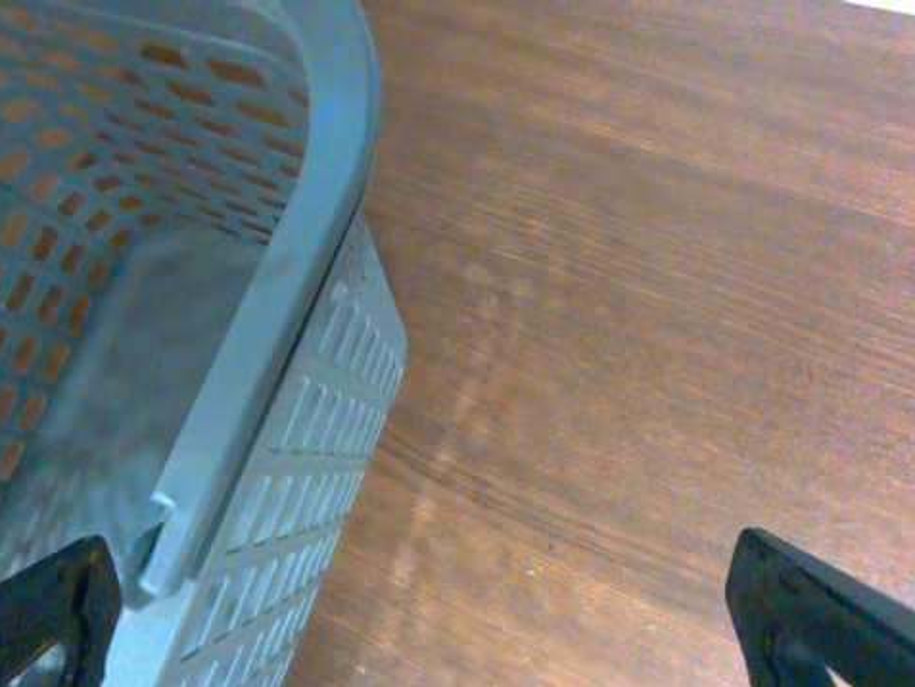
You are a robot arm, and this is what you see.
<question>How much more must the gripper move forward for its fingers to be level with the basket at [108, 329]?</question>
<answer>13.0 inches</answer>
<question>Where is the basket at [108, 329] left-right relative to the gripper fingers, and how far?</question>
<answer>Left 9.0 inches</answer>
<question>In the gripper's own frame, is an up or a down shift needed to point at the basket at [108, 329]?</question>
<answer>Down</answer>
